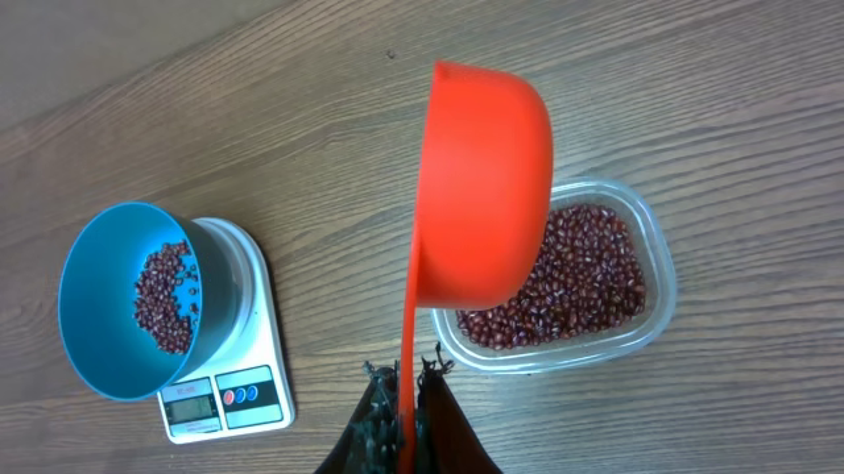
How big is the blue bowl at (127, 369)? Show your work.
Actual size ≈ 16.6 cm
Edges: (64, 346), (216, 245)
Size in pixels = sqrt((216 - 64)^2 + (346 - 245)^2) = 182 px
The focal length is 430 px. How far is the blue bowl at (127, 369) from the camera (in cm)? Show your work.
Distance = focal length * actual size / size in pixels = 430 * 16.6 / 182 = 39.2 cm
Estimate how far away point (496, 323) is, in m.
0.32
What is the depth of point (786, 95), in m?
0.31
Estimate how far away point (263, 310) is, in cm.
40.8
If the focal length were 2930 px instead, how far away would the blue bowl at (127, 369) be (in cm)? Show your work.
Distance = focal length * actual size / size in pixels = 2930 * 16.6 / 182 = 267.2 cm
